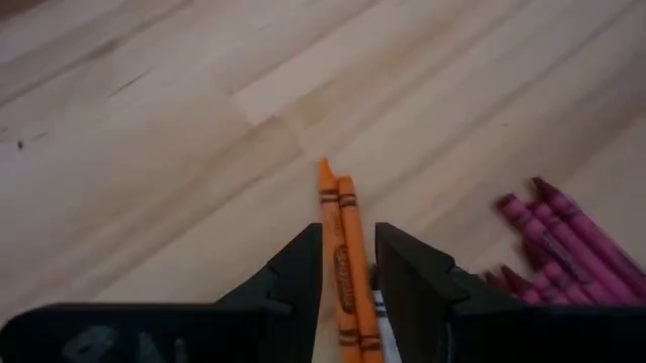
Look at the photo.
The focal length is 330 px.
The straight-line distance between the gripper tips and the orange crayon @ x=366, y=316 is 5 cm.
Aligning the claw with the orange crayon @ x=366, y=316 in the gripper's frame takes 1 cm right and 4 cm down.
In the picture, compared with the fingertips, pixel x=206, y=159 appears higher.
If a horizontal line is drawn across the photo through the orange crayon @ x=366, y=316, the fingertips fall above it.
